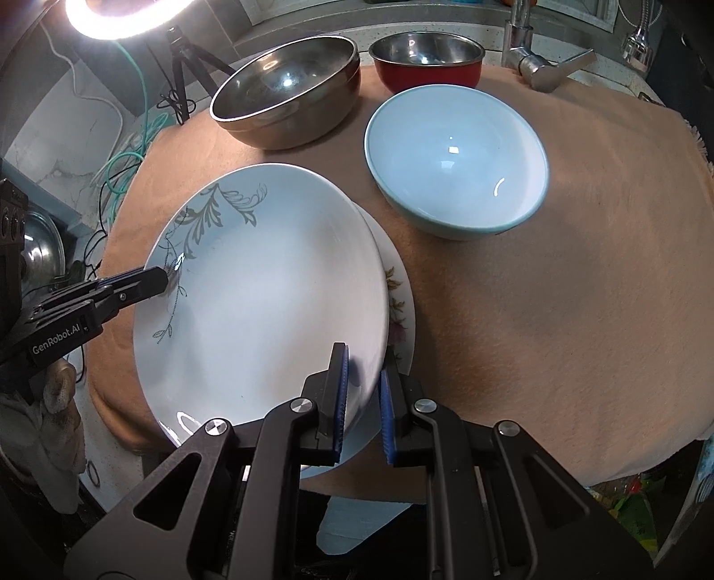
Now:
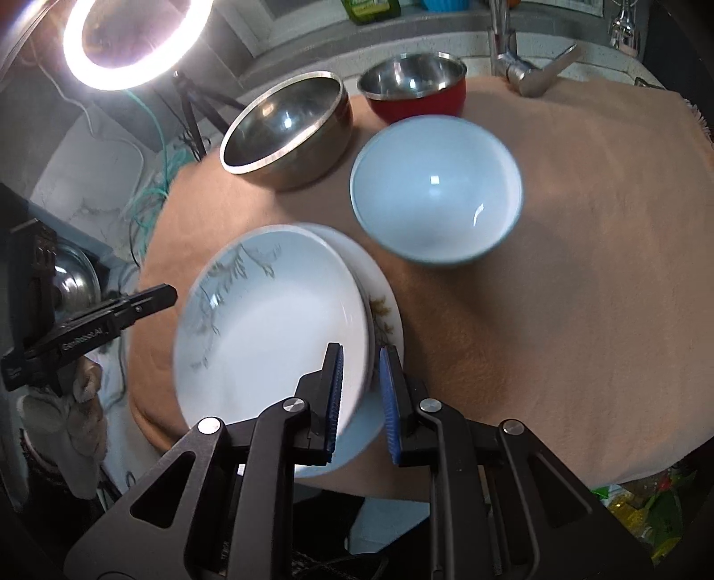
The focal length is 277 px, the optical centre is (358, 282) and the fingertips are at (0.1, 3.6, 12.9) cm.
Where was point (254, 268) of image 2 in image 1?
[232, 214]
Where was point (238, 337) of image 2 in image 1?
[209, 304]
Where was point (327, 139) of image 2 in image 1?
[330, 100]
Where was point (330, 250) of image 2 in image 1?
[341, 194]
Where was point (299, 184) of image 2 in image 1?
[291, 146]
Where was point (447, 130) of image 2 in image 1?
[468, 100]
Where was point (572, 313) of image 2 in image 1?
[582, 301]
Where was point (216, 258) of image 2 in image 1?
[186, 203]
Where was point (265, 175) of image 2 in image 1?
[257, 129]
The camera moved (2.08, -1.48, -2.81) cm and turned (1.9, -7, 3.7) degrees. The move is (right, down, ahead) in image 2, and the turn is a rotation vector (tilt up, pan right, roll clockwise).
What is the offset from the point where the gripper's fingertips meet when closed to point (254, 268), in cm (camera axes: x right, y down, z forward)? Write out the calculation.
In image 1: (232, 214)
Lens distortion: too large to triangulate
Depth ≈ 22.5 cm
Right of the camera ≈ -8.9 cm
Down from the camera ≈ -1.2 cm
From the fingertips = (right, down, depth) − fingertips = (-8.9, -1.2, 22.5) − (0.1, 3.6, 12.9) = (-9.0, -4.8, 9.6) cm
Between the fingers? no
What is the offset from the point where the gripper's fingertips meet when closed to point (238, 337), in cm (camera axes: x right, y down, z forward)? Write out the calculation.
In image 1: (209, 304)
Lens distortion: too large to triangulate
Depth ≈ 22.1 cm
Right of the camera ≈ -10.4 cm
Down from the camera ≈ 4.8 cm
From the fingertips = (right, down, depth) − fingertips = (-10.4, 4.8, 22.1) − (0.1, 3.6, 12.9) = (-10.5, 1.2, 9.2) cm
Between the fingers? no
